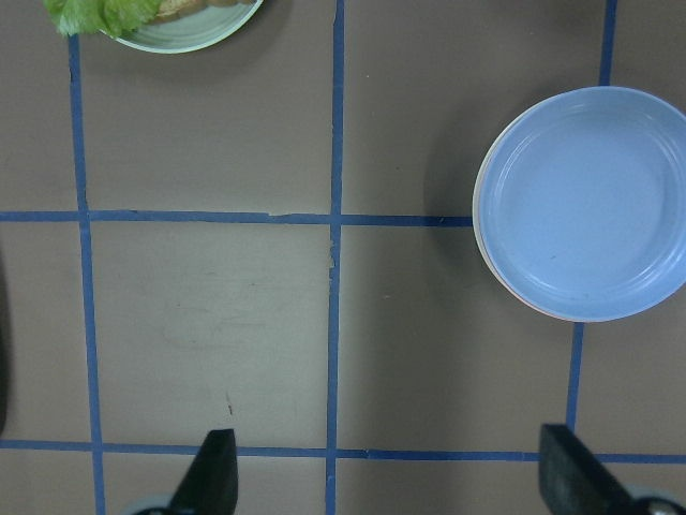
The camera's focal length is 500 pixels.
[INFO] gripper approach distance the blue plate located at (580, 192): 314 millimetres.
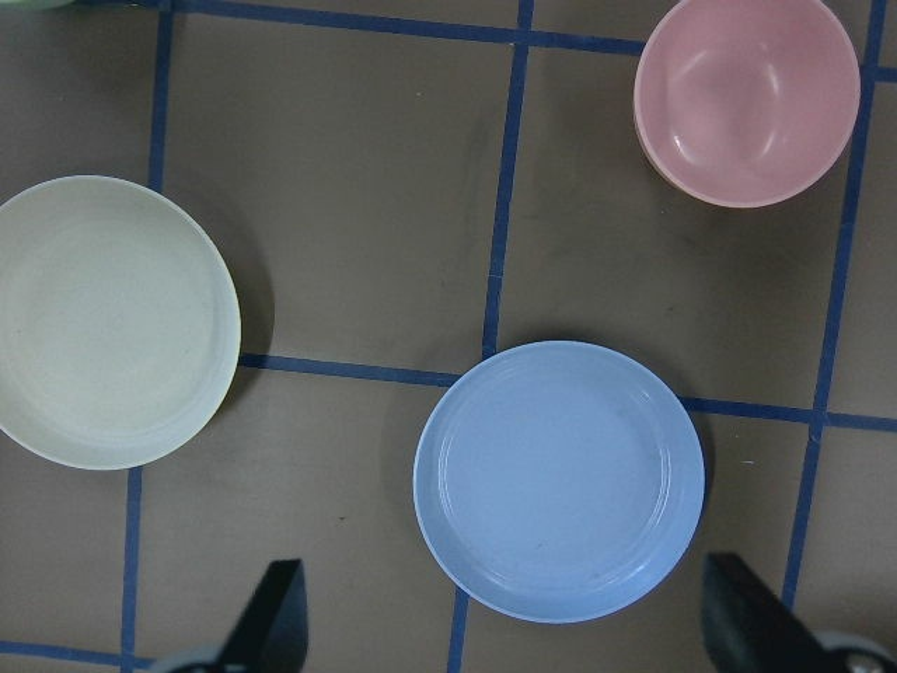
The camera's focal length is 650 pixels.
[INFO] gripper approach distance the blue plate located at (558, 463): 302 millimetres.
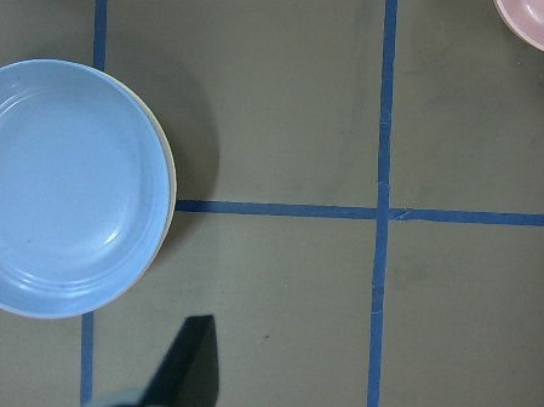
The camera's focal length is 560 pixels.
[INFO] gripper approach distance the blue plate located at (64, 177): 309 millimetres.
